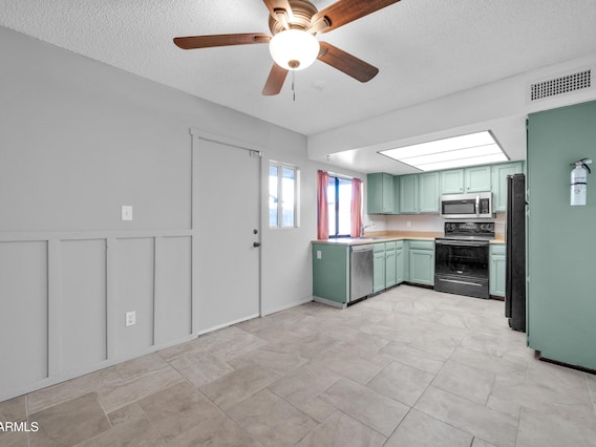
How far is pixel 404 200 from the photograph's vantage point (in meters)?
5.66

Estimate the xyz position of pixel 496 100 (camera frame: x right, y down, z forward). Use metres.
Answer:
(1.86, -1.15, 2.62)

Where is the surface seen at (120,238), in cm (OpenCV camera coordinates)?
(-155, 13, 247)

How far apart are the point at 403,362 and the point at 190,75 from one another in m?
3.16

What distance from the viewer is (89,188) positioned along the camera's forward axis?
2314mm

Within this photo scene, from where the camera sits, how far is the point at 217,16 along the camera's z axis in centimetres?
181

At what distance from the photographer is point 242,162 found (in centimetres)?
341

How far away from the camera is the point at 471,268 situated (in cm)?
446

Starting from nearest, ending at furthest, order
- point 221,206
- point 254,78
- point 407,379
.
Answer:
point 407,379
point 254,78
point 221,206

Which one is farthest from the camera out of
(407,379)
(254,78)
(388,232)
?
(388,232)

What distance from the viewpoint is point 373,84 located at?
8.83ft

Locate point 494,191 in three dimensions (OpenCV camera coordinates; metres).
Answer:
(3.22, -0.52, 4.59)

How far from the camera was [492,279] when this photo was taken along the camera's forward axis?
429 cm

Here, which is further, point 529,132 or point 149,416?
point 529,132

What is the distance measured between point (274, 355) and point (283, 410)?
2.53ft

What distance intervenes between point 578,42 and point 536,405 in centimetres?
260

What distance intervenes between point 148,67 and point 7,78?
3.03 ft

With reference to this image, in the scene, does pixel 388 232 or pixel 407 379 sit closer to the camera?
pixel 407 379

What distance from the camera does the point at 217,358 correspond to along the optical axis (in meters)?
2.55

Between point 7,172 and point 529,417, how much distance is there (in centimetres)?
379

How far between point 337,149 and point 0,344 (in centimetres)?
373

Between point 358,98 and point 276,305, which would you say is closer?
point 358,98

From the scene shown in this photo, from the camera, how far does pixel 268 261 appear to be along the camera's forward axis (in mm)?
3710
